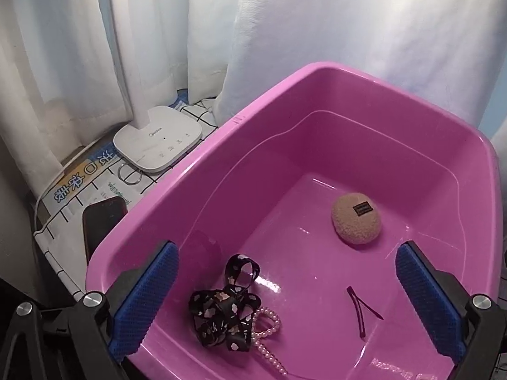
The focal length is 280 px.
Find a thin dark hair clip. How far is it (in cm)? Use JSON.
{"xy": [357, 306], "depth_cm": 30.5}
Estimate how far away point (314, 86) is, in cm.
32.5
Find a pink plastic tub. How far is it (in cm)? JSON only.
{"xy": [243, 129], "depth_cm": 23.5}
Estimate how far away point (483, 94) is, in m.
0.249
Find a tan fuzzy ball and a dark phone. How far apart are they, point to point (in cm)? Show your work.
Tan fuzzy ball: pixel (356, 220), depth ≈ 34.8 cm
Dark phone: pixel (102, 225), depth ≈ 33.3 cm
Offset across the image ≈ 35.7 cm
Depth offset = 34.8 − 33.3 = 1.5 cm
Distance = √(offset across the image² + depth offset²) = √(35.7² + 1.5²) = 35.7 cm
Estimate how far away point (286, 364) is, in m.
0.254
